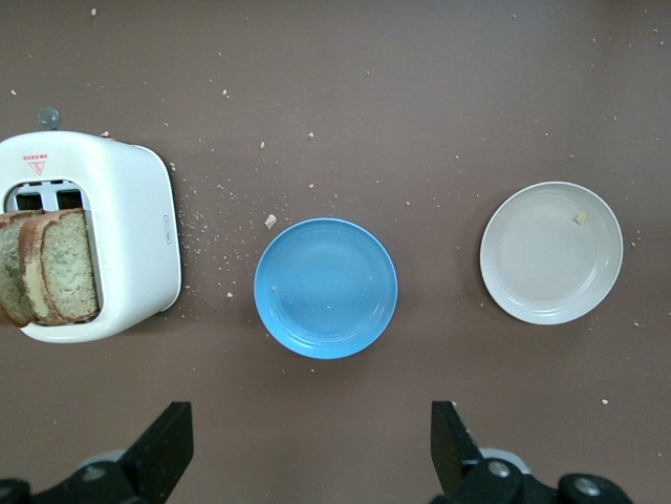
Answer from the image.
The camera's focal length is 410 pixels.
Query: From this photo, how wide is the beige plate at <550, 253>? (in m) Leave out the unit.
Result: 0.200
Query: I'd like to know the width of the blue plate at <326, 287>. (in m) Leave out the unit.
Result: 0.199
Query: How far is the beige plate at <550, 253> away from the white toaster at <127, 236>? (in m) Leave out the unit.
Result: 0.545
